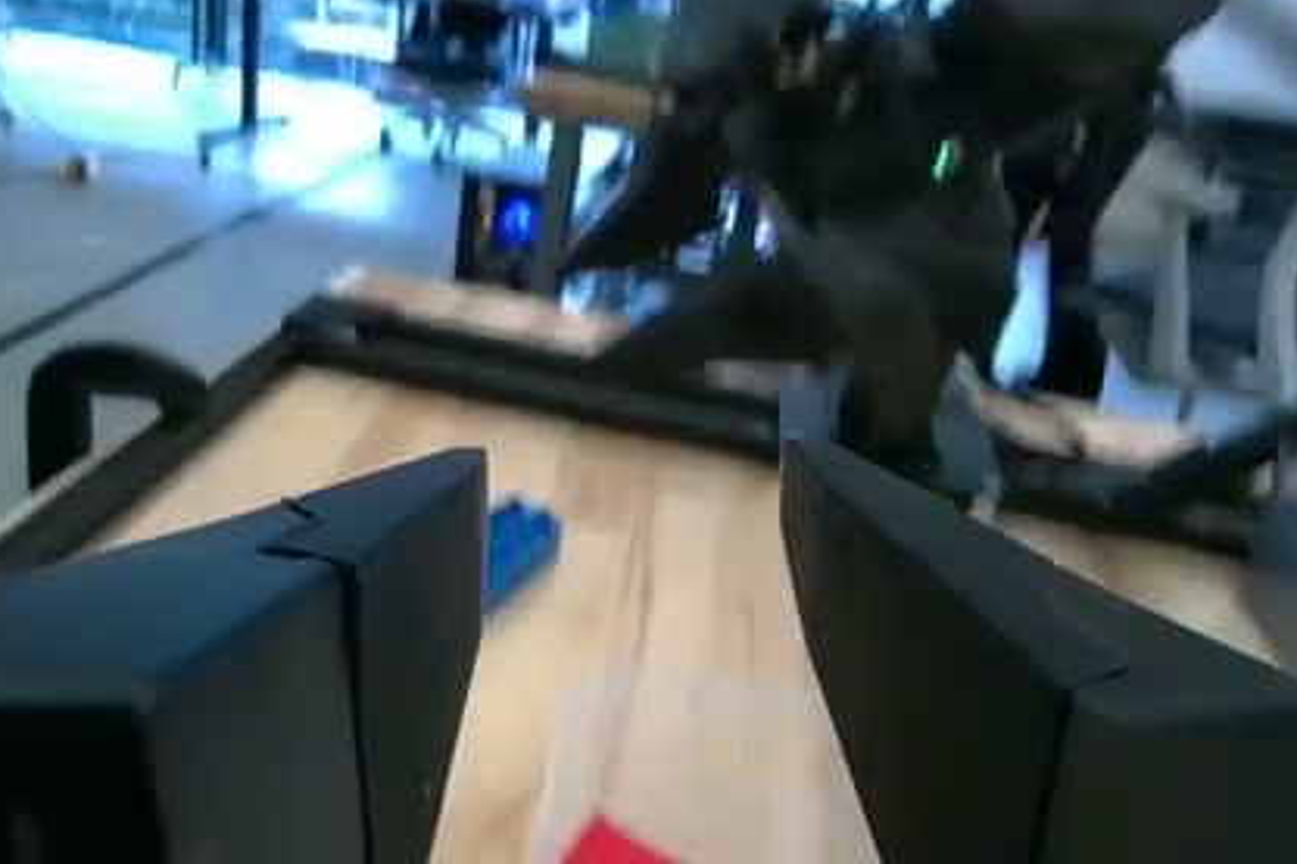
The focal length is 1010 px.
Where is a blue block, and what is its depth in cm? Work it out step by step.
Position in the image: (522, 544)
Edge pixels: (520, 592), (525, 496)
Apparent size = sqrt((525 - 520)^2 + (592 - 496)^2) = 96 px
Real size ≈ 4.6 cm
Distance = focal length * real size / apparent size = 1010 * 4.6 / 96 = 48.4 cm
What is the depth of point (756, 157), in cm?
34.8
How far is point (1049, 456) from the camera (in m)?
0.596
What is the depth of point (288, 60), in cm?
452.9
